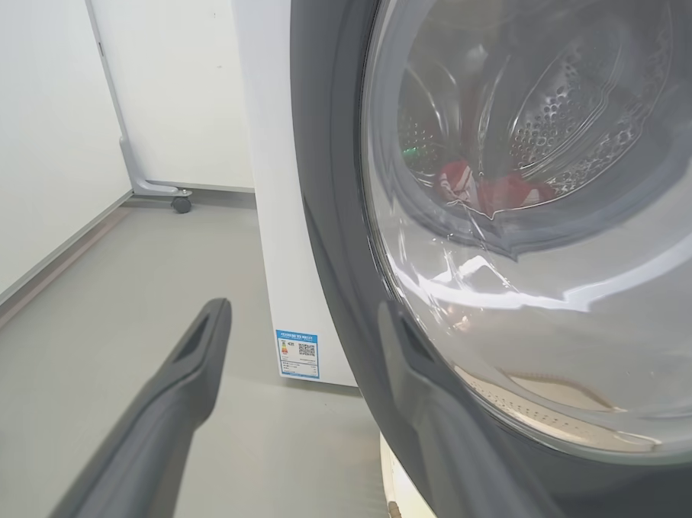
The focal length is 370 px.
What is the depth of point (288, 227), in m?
0.44
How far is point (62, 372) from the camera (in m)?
0.66
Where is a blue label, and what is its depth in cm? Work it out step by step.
Pixel: (297, 354)
Opposite edges: (278, 355), (318, 353)
Apparent size = √((318 − 278)² + (355 − 353)²) = 40 px
True size ≈ 6.4 cm
Distance = focal length × true size / apparent size = 370 × 6.4 / 40 = 59.2 cm
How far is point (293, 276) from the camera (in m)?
0.48
